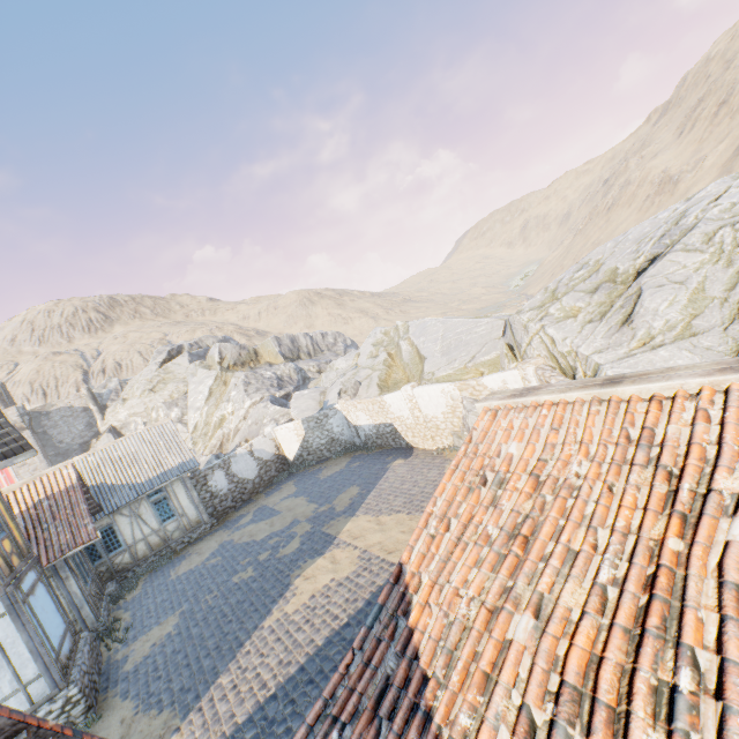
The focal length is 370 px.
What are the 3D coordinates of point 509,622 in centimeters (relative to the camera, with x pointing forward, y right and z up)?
(285, 108, -195)

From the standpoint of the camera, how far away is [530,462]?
3.96 metres

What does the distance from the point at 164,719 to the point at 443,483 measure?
370 inches

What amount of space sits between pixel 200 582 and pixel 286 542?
3.63m

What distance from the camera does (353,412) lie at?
2223 centimetres

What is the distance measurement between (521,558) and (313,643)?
25.6 ft

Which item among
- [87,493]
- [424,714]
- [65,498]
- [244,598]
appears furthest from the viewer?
[87,493]

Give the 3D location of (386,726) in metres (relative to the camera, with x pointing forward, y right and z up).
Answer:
(2.85, 0.13, -2.76)

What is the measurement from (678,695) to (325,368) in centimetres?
4164

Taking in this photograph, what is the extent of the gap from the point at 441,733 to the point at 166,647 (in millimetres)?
12248

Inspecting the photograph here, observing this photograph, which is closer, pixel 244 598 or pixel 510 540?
pixel 510 540

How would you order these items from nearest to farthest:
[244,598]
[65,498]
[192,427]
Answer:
[244,598] < [65,498] < [192,427]

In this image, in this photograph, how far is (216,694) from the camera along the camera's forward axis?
8469 mm

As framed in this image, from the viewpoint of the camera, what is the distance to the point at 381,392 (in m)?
23.6

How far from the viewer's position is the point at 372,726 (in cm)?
287

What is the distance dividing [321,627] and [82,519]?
35.7ft

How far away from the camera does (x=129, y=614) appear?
560 inches

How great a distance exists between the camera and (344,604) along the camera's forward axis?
9.59m

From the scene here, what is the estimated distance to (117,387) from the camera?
4984cm

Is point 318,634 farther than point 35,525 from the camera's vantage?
No

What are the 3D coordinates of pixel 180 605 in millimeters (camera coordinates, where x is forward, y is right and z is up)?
(13227, -6758, -8453)

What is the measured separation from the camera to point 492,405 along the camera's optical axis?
518 cm
